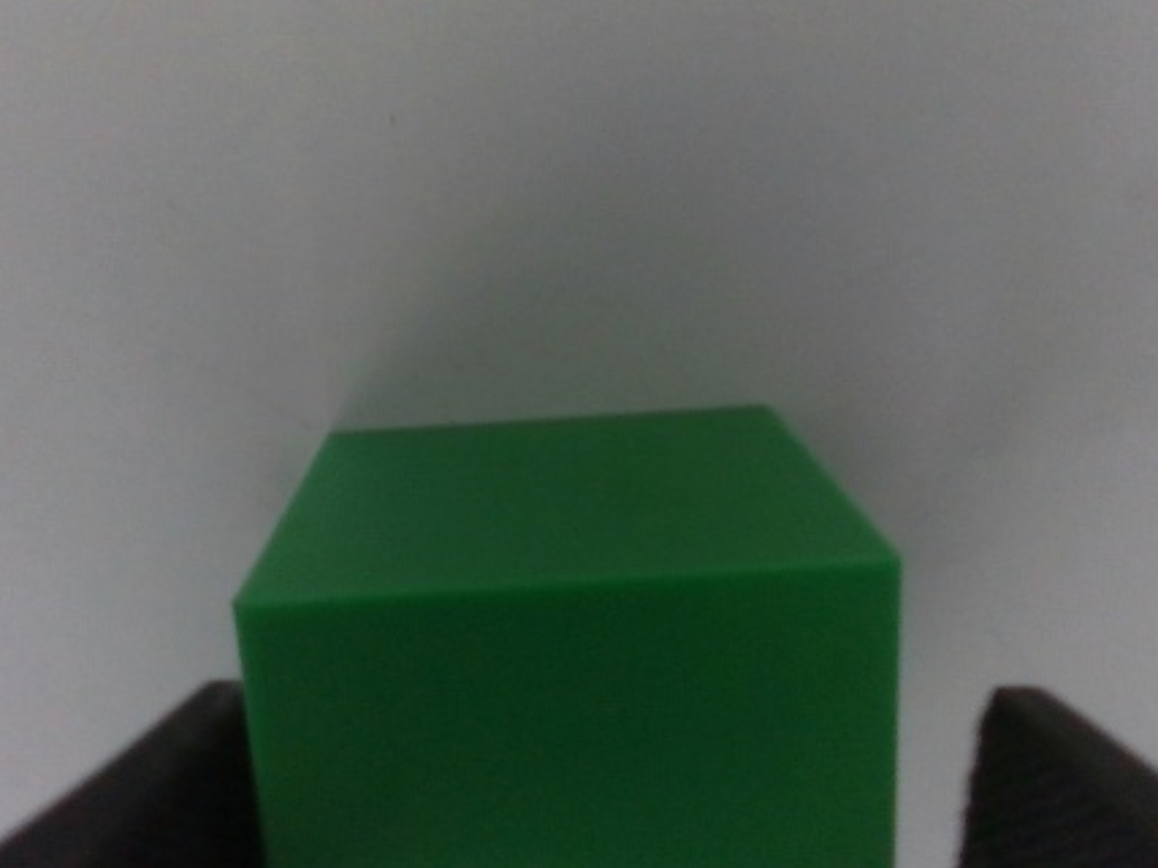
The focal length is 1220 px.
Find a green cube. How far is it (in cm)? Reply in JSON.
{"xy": [570, 606], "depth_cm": 9.5}
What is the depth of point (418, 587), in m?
0.09
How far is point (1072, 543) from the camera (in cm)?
14.5
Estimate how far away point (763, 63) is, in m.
0.13
